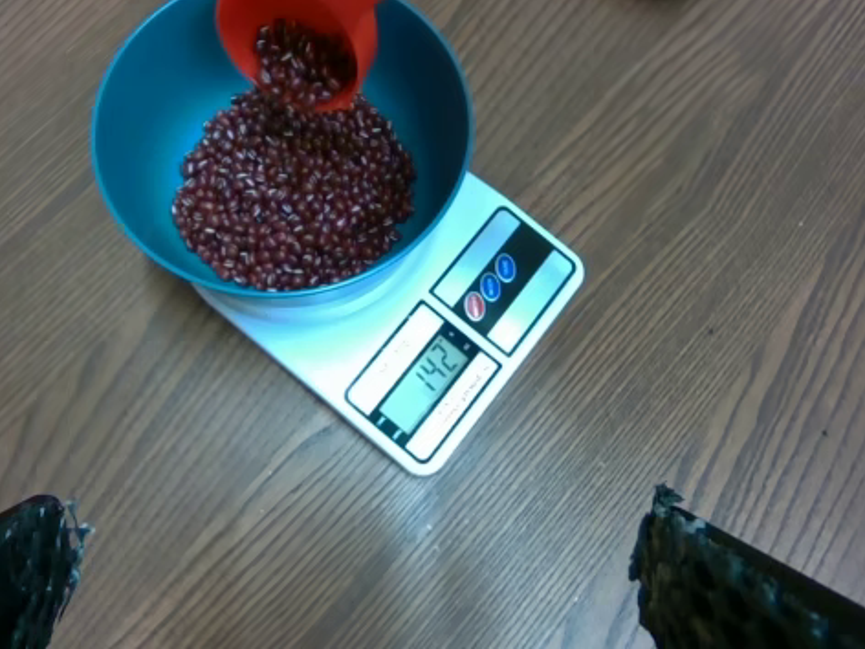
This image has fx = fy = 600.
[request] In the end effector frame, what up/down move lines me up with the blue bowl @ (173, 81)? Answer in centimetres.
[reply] up by 4.9
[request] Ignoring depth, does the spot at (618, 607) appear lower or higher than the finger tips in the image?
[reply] Lower
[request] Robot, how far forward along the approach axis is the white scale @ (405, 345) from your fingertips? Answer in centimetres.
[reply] 20.4
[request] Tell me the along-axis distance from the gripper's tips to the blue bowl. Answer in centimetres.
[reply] 25.0
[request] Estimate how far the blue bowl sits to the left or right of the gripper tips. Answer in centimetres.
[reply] left by 9.5
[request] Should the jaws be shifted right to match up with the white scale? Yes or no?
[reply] Yes
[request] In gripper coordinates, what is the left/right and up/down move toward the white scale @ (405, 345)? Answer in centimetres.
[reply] right by 2.3, down by 7.7
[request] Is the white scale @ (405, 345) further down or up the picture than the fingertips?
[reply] Up
